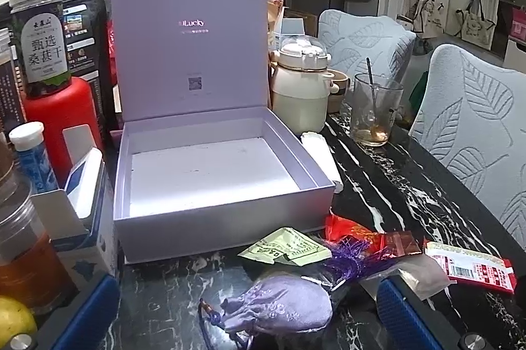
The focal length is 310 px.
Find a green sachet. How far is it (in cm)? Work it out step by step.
Pixel: (287, 246)
Edge pixels: (252, 244), (328, 249)
Span in pixels = √((328 − 252)² + (249 − 244)²) = 76 px
Real span ≈ 7.4 cm
Distance = focal length × real span ÷ span in pixels = 310 × 7.4 ÷ 76 = 30.2 cm
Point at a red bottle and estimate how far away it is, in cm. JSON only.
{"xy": [61, 126], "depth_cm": 27.6}
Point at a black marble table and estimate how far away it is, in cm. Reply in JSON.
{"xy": [425, 197], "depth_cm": 38.9}
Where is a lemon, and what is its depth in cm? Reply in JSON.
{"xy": [5, 322], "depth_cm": 17.1}
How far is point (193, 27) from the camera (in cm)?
39.2
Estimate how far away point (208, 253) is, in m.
0.308
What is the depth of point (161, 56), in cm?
39.9
